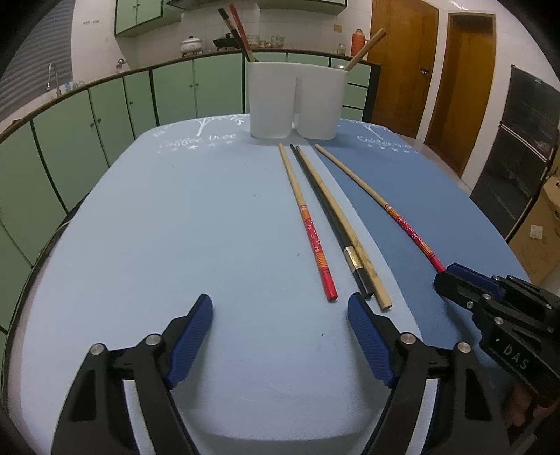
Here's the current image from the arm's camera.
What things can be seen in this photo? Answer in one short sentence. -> There are thin sticks and two containers on a table, with chairs, cupboards and doors around it.
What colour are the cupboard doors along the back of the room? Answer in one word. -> Green
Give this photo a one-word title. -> Kitchen
Estimate the camera's range to the plain stick at pixel [345, 228]. (in cm) -> I'd estimate 16.7cm.
